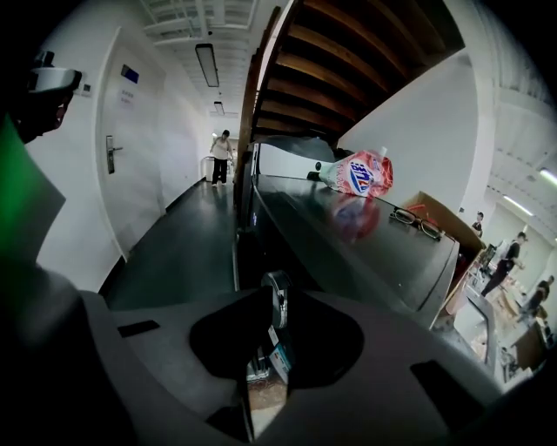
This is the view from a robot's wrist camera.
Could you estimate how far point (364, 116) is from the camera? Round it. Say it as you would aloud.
Forty-six inches
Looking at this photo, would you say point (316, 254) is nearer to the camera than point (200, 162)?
Yes
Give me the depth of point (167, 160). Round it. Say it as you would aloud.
Sixty-five inches
